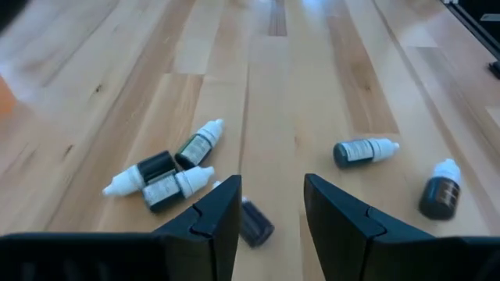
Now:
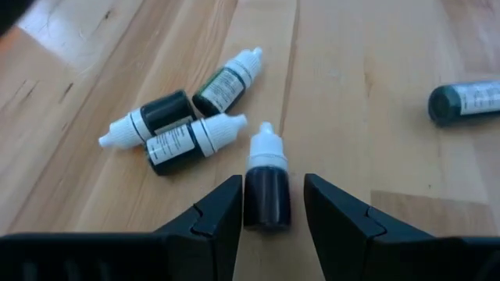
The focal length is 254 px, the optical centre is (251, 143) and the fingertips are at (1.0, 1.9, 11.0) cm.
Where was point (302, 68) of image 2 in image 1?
[251, 131]
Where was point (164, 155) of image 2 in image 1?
[157, 198]
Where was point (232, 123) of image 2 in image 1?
[204, 173]
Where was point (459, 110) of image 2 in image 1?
[347, 158]
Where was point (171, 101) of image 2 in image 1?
[159, 158]
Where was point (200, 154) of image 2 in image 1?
[182, 196]
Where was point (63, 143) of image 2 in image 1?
[68, 193]
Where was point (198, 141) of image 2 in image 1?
[181, 186]
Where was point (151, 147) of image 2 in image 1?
[148, 192]
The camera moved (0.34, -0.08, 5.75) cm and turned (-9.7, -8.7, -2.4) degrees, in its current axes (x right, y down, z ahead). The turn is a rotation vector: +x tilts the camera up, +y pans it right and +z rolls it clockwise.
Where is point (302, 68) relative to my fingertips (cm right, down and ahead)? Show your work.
In image 1: (251, 131)
Lens distortion: small
With the camera's turn undone = (251, 131) rotated by (9.7, 8.7, 2.4) degrees = (292, 87)
Shift in y = 87 - 68 = 19 px
Pixels from centre = 87 - 143 = -56 px
Depth = (focal length · move down - pixels from centre · move ahead) / shift = (254 · (-0.08) - (-56) · 5.75) / 19 = (-20.32 - (-322)) / 19 = 301.68 / 19 = 15.9 cm
Right of the camera = (x - centre x) · depth / focal length = (302 - 251) · 15.9 / 254 = 3.2 cm
Down from the camera = (y - centre y) · depth / focal length = (68 - 143) · 15.9 / 254 = -4.7 cm
From the fingertips = (right, down, depth) - fingertips = (3.2, -4.7, 15.9) - (1.0, 1.9, 11.0) = (2.2, -6.6, 4.9) cm
Is that point where the fingertips would close? no
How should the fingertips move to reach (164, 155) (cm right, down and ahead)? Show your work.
In image 1: (157, 198)
Lens distortion: small
With the camera's turn undone = (157, 198) rotated by (9.7, 8.7, 2.4) degrees = (199, 150)
Shift in x = 199 - 164 = 35 px
Pixels from centre = 199 - 251 = -52 px
Depth = (focal length · move right - pixels from centre · move ahead) / shift = (254 · 0.34 - (-52) · 5.75) / 35 = (86.36 - (-299)) / 35 = 385.36 / 35 = 11.0 cm
Right of the camera = (x - centre x) · depth / focal length = (164 - 251) · 11.0 / 254 = -3.8 cm
Down from the camera = (y - centre y) · depth / focal length = (155 - 143) · 11.0 / 254 = 0.5 cm
From the fingertips = (right, down, depth) - fingertips = (-3.8, 0.5, 11.0) - (1.0, 1.9, 11.0) = (-4.8, -1.4, 0.0) cm
Is that point where the fingertips would close? maybe
